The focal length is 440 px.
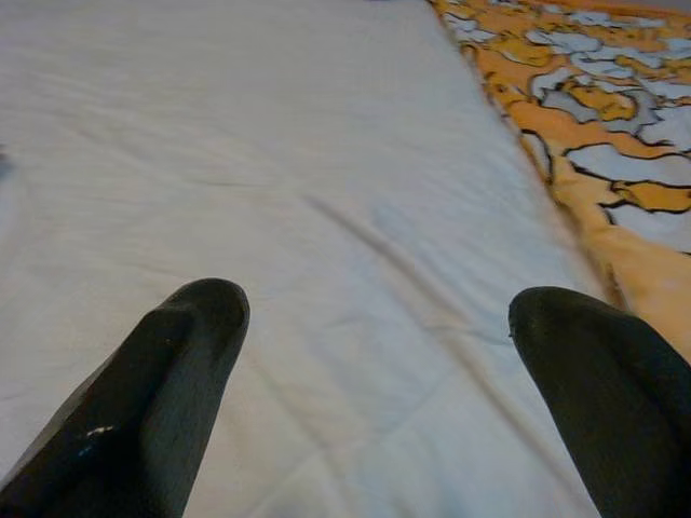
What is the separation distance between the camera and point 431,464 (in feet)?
0.719

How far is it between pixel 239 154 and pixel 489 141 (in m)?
0.272

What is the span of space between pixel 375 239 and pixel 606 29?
0.859m

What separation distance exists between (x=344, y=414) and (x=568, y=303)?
168 millimetres

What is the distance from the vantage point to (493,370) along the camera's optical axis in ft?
0.864

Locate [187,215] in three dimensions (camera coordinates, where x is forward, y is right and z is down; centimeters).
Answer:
(32.6, -12.2, -3.4)

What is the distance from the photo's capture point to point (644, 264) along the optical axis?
0.300 m

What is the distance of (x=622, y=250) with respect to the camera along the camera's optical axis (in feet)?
1.045

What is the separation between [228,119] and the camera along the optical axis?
0.449 m

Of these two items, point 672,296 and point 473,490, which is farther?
point 672,296

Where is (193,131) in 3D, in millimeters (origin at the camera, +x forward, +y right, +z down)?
(422, -151, -126)

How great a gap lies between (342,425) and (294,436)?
0.084 ft

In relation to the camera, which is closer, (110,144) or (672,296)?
(672,296)

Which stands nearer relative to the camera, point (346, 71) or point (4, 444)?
point (4, 444)

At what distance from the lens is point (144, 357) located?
0.210 feet

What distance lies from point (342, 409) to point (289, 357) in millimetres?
42

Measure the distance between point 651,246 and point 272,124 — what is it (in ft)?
1.169

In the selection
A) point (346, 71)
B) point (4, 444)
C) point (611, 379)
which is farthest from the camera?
point (346, 71)

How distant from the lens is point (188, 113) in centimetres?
44.8

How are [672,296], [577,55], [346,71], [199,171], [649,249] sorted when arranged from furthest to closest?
[577,55] > [346,71] > [199,171] > [649,249] > [672,296]

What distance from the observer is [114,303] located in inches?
10.29

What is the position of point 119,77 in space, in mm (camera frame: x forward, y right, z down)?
(492, -263, -210)

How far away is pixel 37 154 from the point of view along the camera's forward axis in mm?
358
